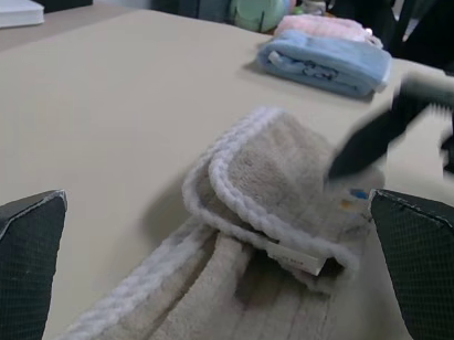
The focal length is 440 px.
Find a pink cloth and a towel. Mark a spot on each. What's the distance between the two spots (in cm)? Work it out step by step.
Pink cloth: at (316, 27), depth ~ 67.6 cm
Towel: at (211, 339), depth ~ 19.3 cm
Difference in the image plane ~ 35.6 cm
Depth difference = 67.6 - 19.3 = 48.3 cm
Distance = sqrt(difference in the image plane**2 + depth difference**2) = sqrt(35.6**2 + 48.3**2) = 60.0 cm
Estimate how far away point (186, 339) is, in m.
0.190
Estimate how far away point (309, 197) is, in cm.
26.9
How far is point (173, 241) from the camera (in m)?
0.247
